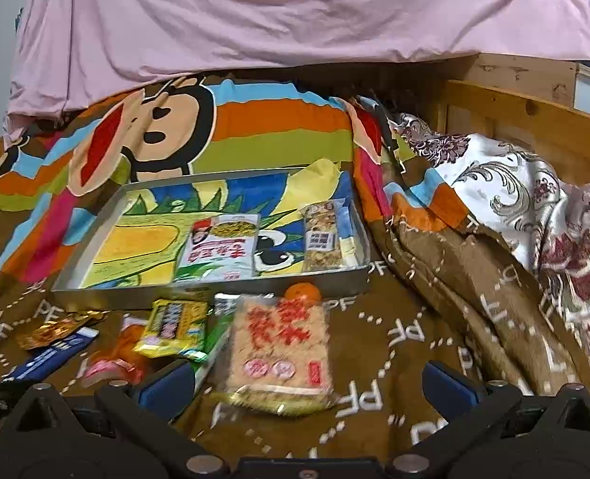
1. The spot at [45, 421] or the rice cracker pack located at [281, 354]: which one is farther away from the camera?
rice cracker pack located at [281, 354]
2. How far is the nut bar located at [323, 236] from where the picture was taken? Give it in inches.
14.2
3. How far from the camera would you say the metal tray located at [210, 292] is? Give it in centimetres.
31.8
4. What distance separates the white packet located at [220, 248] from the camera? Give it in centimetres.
39.0
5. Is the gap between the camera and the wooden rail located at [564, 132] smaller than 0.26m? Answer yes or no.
No.
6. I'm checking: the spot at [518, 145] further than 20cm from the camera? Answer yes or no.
Yes.
